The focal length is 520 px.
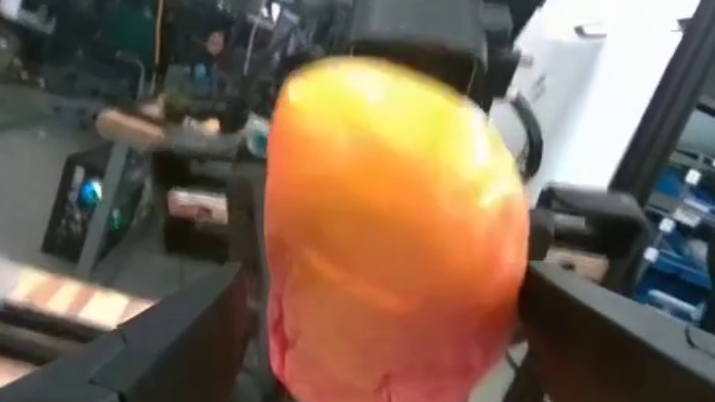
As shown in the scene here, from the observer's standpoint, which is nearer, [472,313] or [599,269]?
[472,313]

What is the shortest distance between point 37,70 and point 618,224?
470.7 cm

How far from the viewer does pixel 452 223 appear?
0.082 meters

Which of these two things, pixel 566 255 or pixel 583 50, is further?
pixel 583 50

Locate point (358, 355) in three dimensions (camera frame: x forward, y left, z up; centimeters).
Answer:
(9.7, 0.0, -2.9)

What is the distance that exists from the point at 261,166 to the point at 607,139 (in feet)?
14.019

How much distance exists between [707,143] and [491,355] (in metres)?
5.288

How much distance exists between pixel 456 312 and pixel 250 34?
4.270m

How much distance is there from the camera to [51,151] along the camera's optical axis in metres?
3.541

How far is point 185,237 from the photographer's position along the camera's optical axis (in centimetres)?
21.9

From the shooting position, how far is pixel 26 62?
12.928 feet

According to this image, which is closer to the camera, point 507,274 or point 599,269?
point 507,274

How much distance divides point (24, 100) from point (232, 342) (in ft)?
15.969

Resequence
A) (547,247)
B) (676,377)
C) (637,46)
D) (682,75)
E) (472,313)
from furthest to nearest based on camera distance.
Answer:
(637,46) → (682,75) → (547,247) → (472,313) → (676,377)

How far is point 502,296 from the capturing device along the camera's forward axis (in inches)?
3.67

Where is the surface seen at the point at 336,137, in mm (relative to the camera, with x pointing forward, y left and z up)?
(82, 3, 10)

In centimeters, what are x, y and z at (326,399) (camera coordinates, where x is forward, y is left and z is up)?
(10.9, 0.7, -4.2)

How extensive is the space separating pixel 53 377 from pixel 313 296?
0.144ft

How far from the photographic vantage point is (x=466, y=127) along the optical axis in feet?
0.275

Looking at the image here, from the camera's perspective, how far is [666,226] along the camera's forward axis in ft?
13.010

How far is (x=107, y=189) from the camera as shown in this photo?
1.837 metres

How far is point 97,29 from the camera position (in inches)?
154.92

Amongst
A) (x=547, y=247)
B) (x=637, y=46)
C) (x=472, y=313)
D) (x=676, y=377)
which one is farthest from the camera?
(x=637, y=46)
